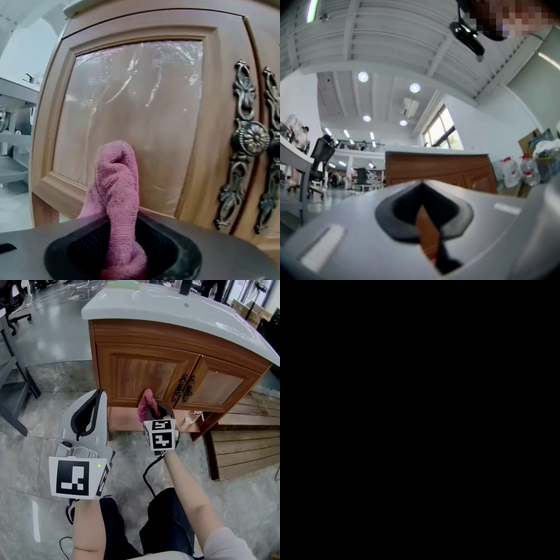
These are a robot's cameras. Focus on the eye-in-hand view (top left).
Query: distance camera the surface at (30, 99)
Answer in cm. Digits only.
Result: 54.7
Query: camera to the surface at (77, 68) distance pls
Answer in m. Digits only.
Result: 0.154
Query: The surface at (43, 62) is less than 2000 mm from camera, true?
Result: no
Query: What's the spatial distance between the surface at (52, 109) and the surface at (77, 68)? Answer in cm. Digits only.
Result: 7.3
